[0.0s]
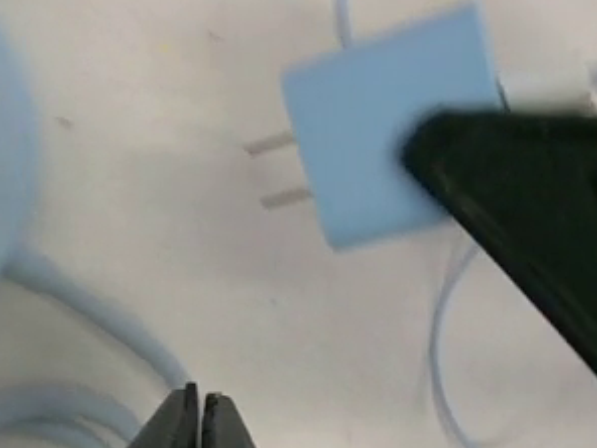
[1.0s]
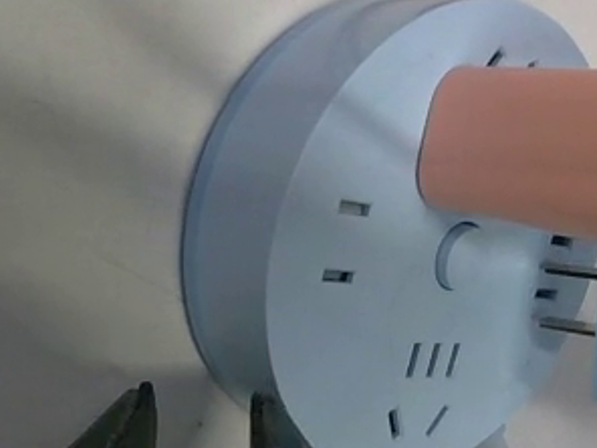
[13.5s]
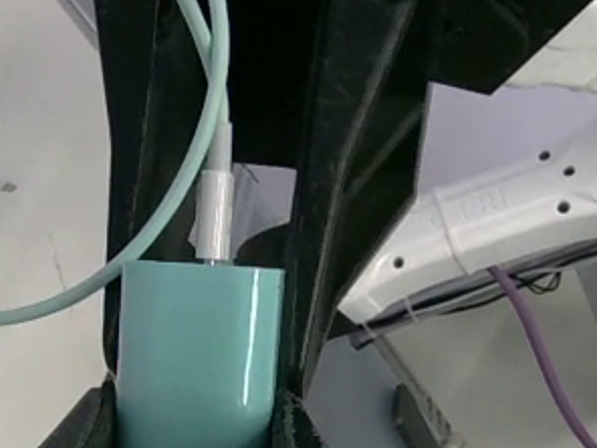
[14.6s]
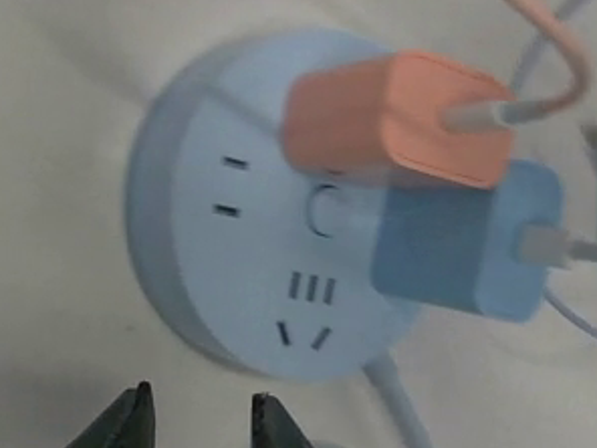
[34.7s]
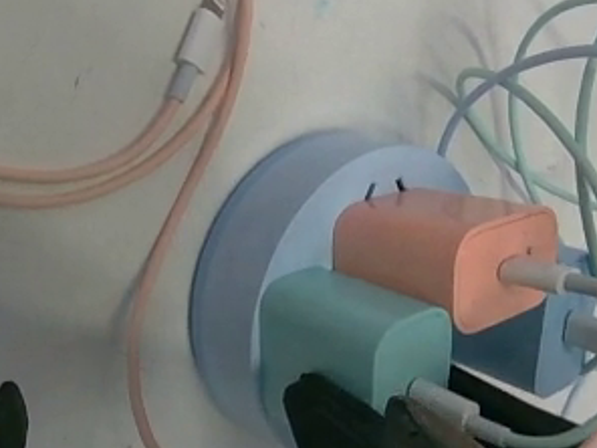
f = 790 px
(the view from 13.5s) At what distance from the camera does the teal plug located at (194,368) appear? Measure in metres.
Approximately 0.125 metres.
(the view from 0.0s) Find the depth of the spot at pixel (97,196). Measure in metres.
Maybe 0.250 metres.
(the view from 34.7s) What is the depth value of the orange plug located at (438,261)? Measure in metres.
Looks like 0.192 metres.
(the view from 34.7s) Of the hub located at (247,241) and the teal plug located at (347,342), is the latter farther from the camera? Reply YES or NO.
NO
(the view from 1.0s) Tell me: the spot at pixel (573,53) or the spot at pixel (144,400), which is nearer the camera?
The spot at pixel (144,400), by the look of it.
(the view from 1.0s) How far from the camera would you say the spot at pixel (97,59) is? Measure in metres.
About 0.140 metres from the camera.
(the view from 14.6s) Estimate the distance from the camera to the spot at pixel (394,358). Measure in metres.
The spot at pixel (394,358) sits about 0.289 metres away.
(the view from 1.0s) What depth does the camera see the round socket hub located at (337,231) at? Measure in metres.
About 0.145 metres.
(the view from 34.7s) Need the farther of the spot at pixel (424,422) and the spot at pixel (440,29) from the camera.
The spot at pixel (440,29) is further away.
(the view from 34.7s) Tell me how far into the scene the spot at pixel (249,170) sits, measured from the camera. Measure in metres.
0.232 metres from the camera.
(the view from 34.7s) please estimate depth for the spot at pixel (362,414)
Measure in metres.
About 0.176 metres.
